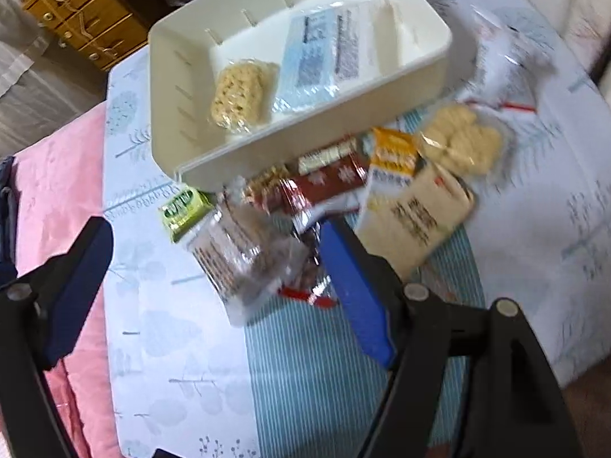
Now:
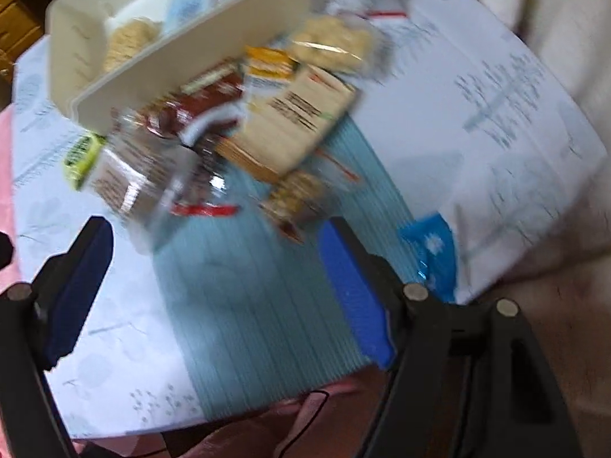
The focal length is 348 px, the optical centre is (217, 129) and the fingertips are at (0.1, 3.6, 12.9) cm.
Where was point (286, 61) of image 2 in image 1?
[412, 152]
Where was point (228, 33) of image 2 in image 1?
[357, 114]
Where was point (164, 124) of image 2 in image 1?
[277, 202]
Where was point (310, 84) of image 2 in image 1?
[433, 189]
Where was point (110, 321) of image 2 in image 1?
[193, 375]
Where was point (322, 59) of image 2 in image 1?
[450, 163]
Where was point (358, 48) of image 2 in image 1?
[487, 157]
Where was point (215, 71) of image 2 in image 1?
[335, 148]
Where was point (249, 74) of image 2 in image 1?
[372, 163]
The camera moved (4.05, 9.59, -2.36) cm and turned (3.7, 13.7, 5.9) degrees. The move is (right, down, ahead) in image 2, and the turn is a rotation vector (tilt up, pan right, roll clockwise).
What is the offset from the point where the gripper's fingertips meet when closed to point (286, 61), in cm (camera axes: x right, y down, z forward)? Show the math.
Same point in image 1: (412, 152)
Lens distortion: large, but it mostly cancels out here
Without the rotation = (412, 152) rotated by (-3.7, -13.7, -5.9) degrees = (317, 157)
Shift in y = 157 - 61 = 96 px
Pixels from centre = 157 - 129 = 28 px
Depth = (focal length × move down - pixels from centre × move ahead) / shift = (348 × 9.59 - 28 × (-2.36)) / 96 = (3337.32 - (-66.08)) / 96 = 3403.4 / 96 = 35.5 cm
Right of the camera ≈ 7.3 cm
Down from the camera ≈ -7.2 cm
From the fingertips = (right, down, depth) - fingertips = (7.3, -7.2, 35.5) - (0.1, 3.6, 12.9) = (7.2, -10.8, 22.6) cm
Would closing now pinch that exact spot? no
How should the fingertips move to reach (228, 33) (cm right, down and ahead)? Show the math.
Same point in image 1: (357, 114)
Lens distortion: small
Without the rotation = (357, 114) rotated by (-3.7, -13.7, -5.9) degrees = (266, 128)
Shift in y = 128 - 33 = 95 px
Pixels from centre = 128 - 129 = -1 px
Depth = (focal length × move down - pixels from centre × move ahead) / shift = (348 × 9.59 - (-1) × (-2.36)) / 95 = (3337.32 - 2.36) / 95 = 3334.96 / 95 = 35.1 cm
Right of the camera ≈ 1.2 cm
Down from the camera ≈ -10.0 cm
From the fingertips = (right, down, depth) - fingertips = (1.2, -10.0, 35.1) - (0.1, 3.6, 12.9) = (1.1, -13.6, 22.2) cm
Would closing now pinch that exact spot? no
